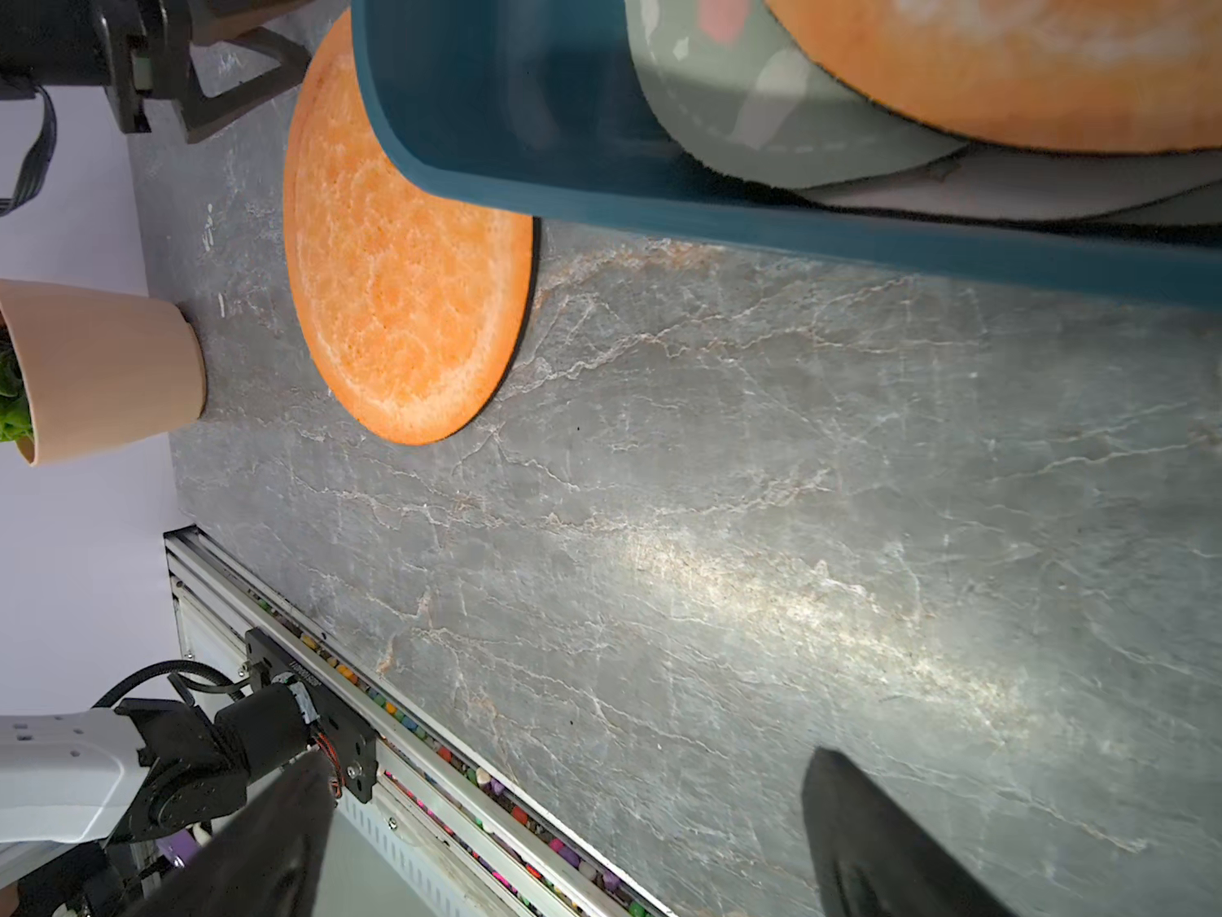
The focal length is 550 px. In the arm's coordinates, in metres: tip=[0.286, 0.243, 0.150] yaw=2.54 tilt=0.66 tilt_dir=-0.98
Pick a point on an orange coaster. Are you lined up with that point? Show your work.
Orange coaster: pixel (412, 266)
Where the gripper would land, going straight down: (784, 551)
Gap right in the picture ≈ -0.193 m
Gap up in the picture ≈ 0.106 m
Picture right, in the arm's axes = (cos(yaw), sin(yaw)) = (cos(2.54), sin(2.54)) = (-0.824, 0.566)
Picture up, in the arm's axes = (-sin(yaw), cos(yaw)) = (-0.566, -0.824)
Move = gap right × picture right + gap up × picture up = -0.193 × (-0.824, 0.566) + 0.106 × (-0.566, -0.824) = (0.099, -0.197) m
Target = tip + move = (0.286, 0.243) + (0.099, -0.197) = (0.385, 0.046) m
Length of the move = √(0.099² + (-0.197)²) = 0.220 m
Lined up (within 0.02 m)? 0.220 ≥ 0.02, so no
